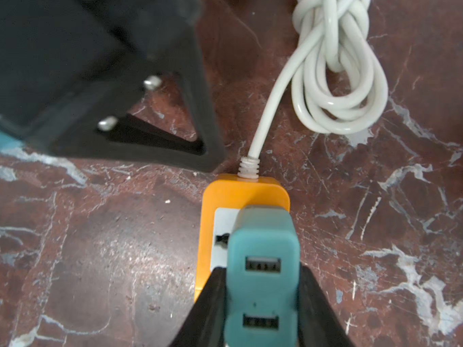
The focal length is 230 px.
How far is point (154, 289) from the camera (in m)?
0.155
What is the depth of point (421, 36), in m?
0.175
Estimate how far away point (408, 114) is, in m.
0.172
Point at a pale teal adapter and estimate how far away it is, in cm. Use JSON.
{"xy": [263, 271], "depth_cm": 8.0}
